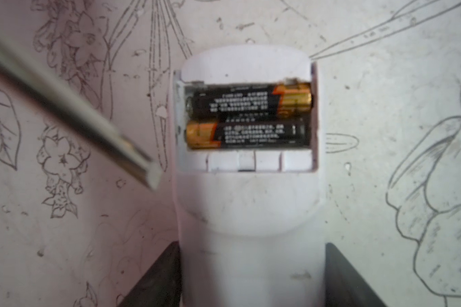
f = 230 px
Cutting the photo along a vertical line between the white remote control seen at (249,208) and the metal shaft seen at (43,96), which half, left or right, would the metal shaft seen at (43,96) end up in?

Left.

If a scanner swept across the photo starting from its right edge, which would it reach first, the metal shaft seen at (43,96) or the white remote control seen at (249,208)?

The white remote control.

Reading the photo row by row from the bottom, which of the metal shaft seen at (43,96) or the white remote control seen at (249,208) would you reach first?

The white remote control.

